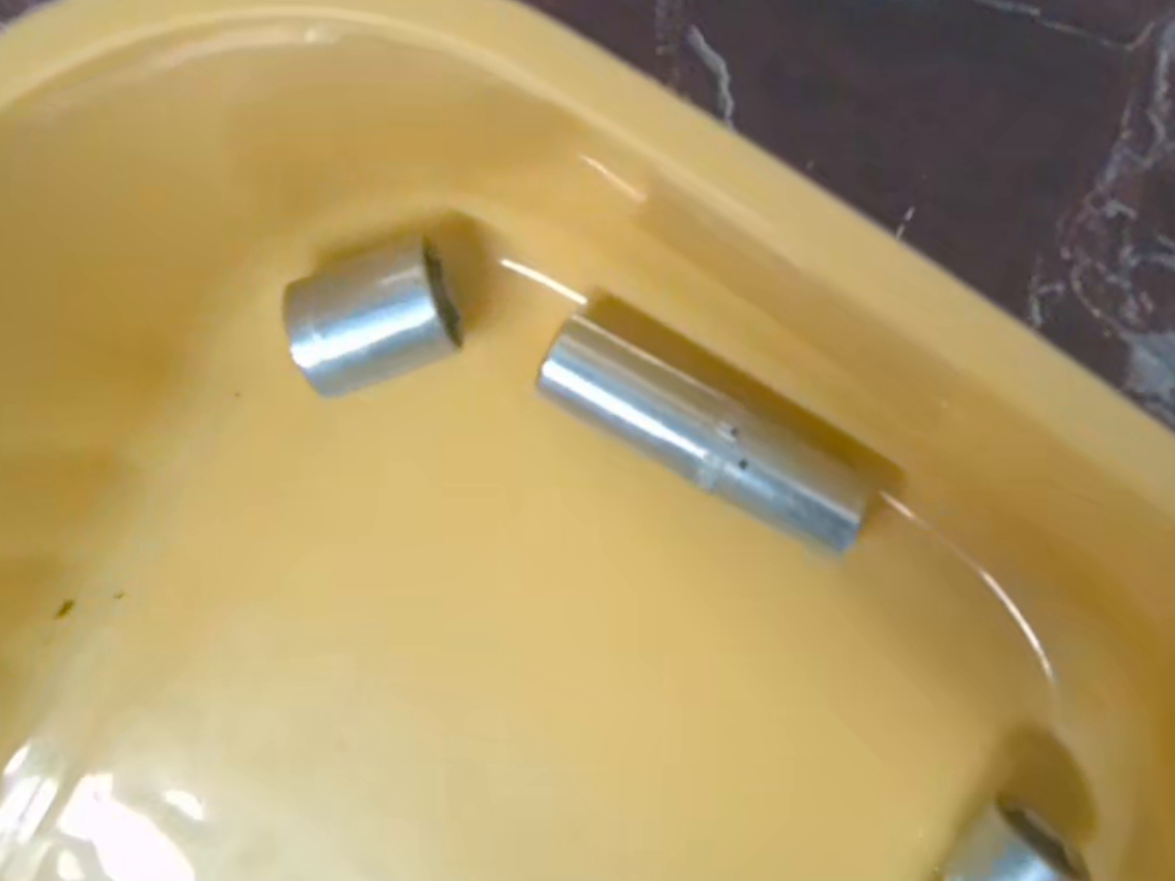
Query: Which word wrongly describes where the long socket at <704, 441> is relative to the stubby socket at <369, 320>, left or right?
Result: Left
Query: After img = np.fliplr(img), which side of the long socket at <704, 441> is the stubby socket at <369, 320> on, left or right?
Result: Right
